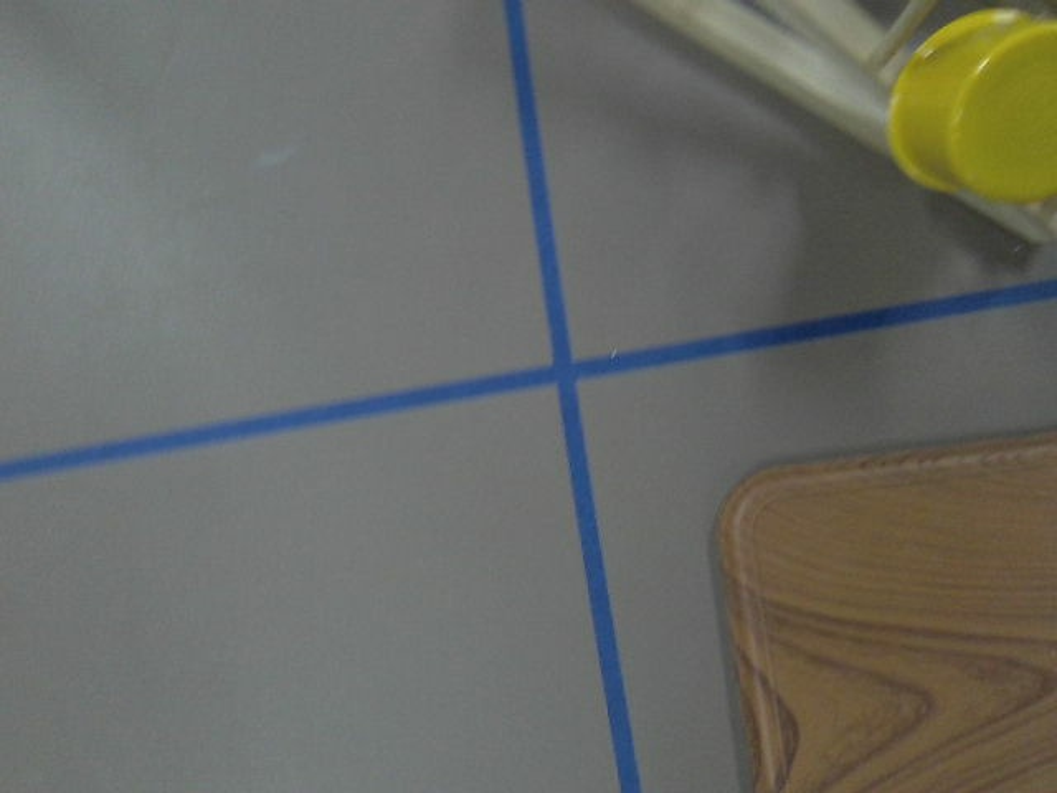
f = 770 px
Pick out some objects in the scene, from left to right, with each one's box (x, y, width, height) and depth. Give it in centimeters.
- white metal rack: [629, 0, 428, 243]; 37.2 cm
- brown wooden tray: [720, 434, 337, 359]; 36.8 cm
- yellow plastic cup: [889, 10, 168, 193]; 30.4 cm

